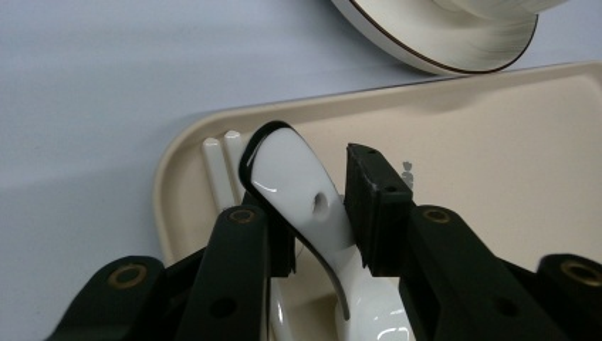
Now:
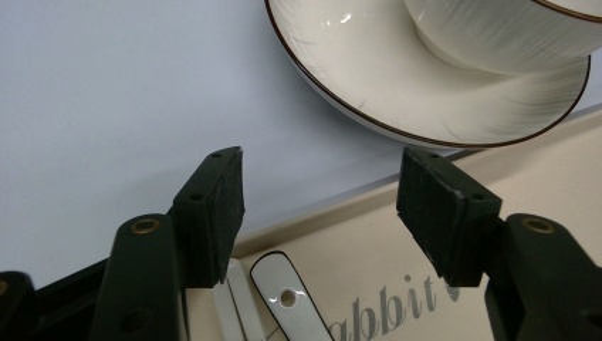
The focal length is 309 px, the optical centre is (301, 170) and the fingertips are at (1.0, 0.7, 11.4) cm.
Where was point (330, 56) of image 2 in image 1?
out of view
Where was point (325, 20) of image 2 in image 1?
out of view
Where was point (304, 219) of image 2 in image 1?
[298, 105]
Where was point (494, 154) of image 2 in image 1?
[454, 85]
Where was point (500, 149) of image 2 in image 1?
[458, 82]
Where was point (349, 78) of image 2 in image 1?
out of view
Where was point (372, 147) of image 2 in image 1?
[361, 60]
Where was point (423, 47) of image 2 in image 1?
out of view
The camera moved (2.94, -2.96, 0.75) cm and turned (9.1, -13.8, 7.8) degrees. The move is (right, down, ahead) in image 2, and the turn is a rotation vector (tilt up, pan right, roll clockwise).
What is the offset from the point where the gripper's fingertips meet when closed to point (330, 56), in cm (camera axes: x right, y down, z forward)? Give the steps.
Same point in image 1: out of view, so can't triangulate
Depth by eye ≈ 17.2 cm
Right of the camera = (x - centre x) * depth / focal length = (330 - 301) * 17.2 / 309 = 1.6 cm
Down from the camera = (y - centre y) * depth / focal length = (56 - 170) * 17.2 / 309 = -6.3 cm
From the fingertips = (right, down, depth) - fingertips = (1.6, -6.3, 17.2) - (1.0, 0.7, 11.4) = (0.6, -7.0, 5.8) cm
If I closed now, would that point be between the fingertips? no
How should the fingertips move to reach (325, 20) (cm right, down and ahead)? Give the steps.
Same point in image 1: out of view, so can't triangulate
Depth by eye ≈ 18.2 cm
Right of the camera = (x - centre x) * depth / focal length = (325 - 301) * 18.2 / 309 = 1.4 cm
Down from the camera = (y - centre y) * depth / focal length = (20 - 170) * 18.2 / 309 = -8.8 cm
From the fingertips = (right, down, depth) - fingertips = (1.4, -8.8, 18.2) - (1.0, 0.7, 11.4) = (0.4, -9.5, 6.8) cm
If I closed now, would that point be between the fingertips? no
